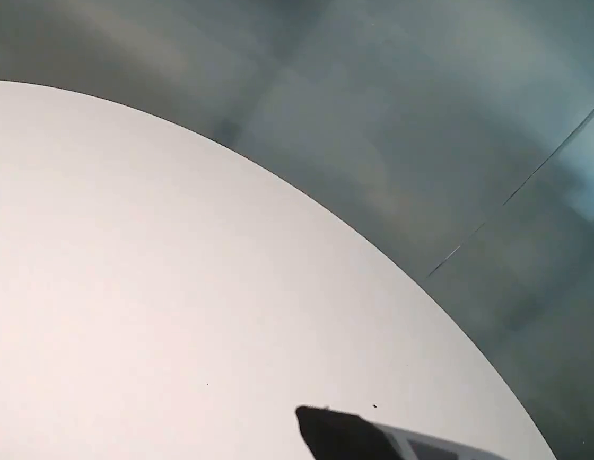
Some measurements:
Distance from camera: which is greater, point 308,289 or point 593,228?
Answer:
Point 593,228.
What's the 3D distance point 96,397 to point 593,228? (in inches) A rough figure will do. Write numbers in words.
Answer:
Thirty-nine inches.
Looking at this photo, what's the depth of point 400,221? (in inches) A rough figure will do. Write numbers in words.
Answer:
Thirty-nine inches.
